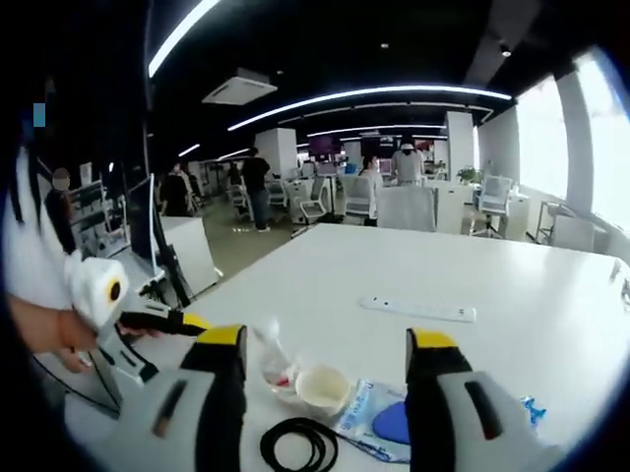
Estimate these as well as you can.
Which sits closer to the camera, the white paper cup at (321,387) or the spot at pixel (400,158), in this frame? That would be the white paper cup at (321,387).
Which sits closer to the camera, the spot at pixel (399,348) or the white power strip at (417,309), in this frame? That would be the spot at pixel (399,348).
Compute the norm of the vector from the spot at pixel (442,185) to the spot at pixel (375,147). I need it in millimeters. 1203 mm
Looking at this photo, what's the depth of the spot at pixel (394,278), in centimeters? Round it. Roughly 59 cm from the viewpoint.
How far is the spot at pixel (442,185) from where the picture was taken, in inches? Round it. That's 102 in.
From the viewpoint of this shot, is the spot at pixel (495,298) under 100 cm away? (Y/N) Y.
